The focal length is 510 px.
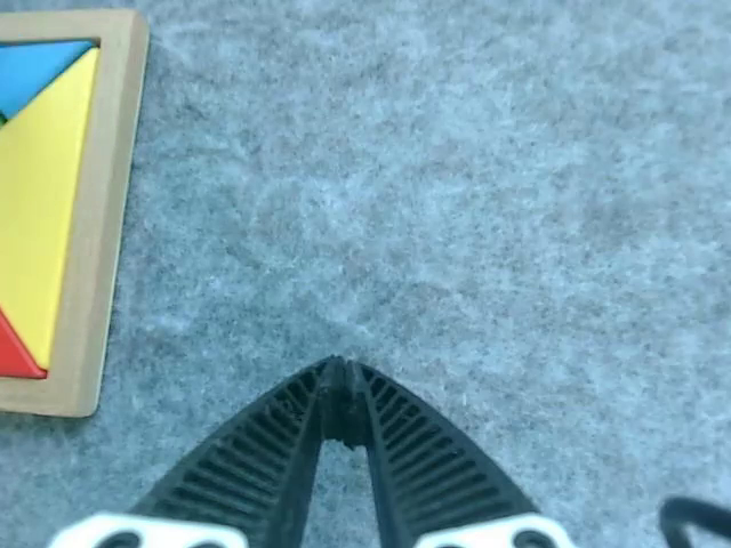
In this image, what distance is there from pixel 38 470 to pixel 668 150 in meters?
0.191

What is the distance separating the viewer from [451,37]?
146 millimetres

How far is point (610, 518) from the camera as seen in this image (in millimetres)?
123

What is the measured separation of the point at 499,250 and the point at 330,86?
6.8 centimetres

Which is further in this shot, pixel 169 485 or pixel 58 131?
pixel 58 131

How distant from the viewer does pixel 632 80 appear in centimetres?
13.7

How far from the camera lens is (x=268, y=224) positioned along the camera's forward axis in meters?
0.145

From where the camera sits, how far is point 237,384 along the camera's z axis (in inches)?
5.50

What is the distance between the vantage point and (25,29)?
0.158 meters

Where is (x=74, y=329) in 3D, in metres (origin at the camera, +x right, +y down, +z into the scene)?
(-0.082, 0.015, 0.139)

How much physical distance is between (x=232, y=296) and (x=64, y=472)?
0.067 metres

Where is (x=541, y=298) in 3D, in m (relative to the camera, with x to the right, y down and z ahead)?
(0.042, 0.006, 0.132)

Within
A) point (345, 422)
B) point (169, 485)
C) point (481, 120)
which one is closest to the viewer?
point (169, 485)

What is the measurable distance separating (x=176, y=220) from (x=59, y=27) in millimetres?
71

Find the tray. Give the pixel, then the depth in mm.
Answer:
[98, 227], 143 mm

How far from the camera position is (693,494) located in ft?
0.397

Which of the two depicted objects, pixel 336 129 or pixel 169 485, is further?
pixel 336 129

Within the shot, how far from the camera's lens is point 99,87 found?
0.150 meters
